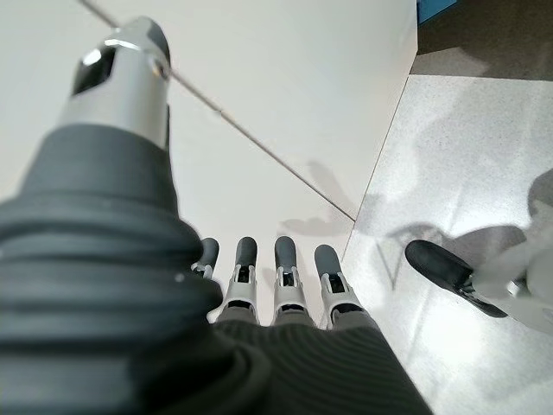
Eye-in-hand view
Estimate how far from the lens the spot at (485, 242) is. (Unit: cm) Estimated at 53.6 centimetres.
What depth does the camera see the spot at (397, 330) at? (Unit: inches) Depth: 22.5 inches.
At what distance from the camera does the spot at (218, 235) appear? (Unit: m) It's roughly 0.227 metres from the lens.
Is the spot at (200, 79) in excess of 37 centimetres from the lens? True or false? False.
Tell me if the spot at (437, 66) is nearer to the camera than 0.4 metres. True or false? False.
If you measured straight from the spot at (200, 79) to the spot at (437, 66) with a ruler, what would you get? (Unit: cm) 69.3 centimetres or so.
